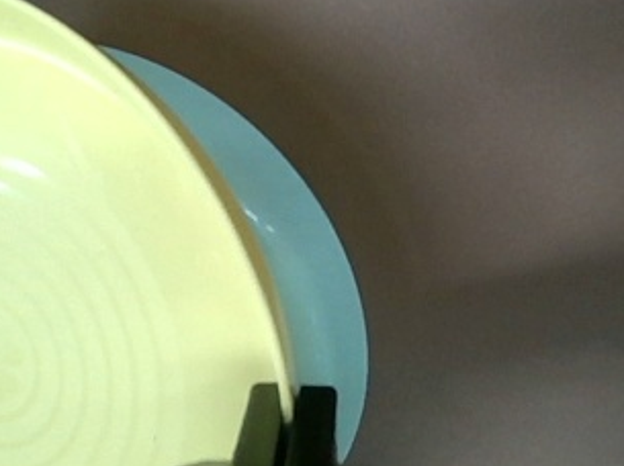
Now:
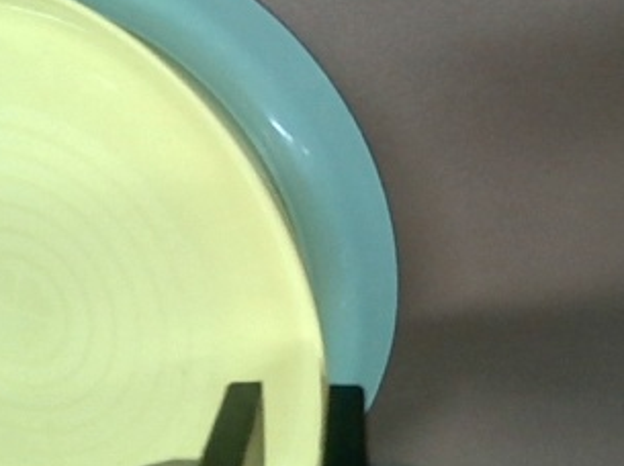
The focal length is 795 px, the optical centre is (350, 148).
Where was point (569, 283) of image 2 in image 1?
[510, 351]
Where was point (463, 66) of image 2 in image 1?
[413, 169]
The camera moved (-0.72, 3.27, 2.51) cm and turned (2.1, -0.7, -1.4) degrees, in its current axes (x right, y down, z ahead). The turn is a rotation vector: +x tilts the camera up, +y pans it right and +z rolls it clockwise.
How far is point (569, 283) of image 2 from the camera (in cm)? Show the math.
Same point in image 1: (510, 351)
Lens distortion: small
Without the rotation = (510, 351) rotated by (-2.1, 0.7, 1.4) degrees = (516, 387)
Disparity in y = 387 − 283 = 104 px
Pixels from centre = 387 − 148 = 239 px
Depth = (focal length × move down − pixels from centre × move ahead) ÷ disparity = (795 × 3.27 − 239 × 2.51) ÷ 104 = (2599.65 − 599.89) ÷ 104 = 1999.76 ÷ 104 = 19.2 cm
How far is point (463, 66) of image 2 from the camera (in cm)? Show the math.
Same point in image 1: (413, 169)
Lens distortion: small
Without the rotation = (413, 169) rotated by (-2.1, 0.7, 1.4) degrees = (422, 200)
Disparity in y = 200 − 66 = 134 px
Pixels from centre = 200 − 148 = 52 px
Depth = (focal length × move down − pixels from centre × move ahead) ÷ disparity = (795 × 3.27 − 52 × 2.51) ÷ 134 = (2599.65 − 130.52) ÷ 134 = 2469.13 ÷ 134 = 18.4 cm
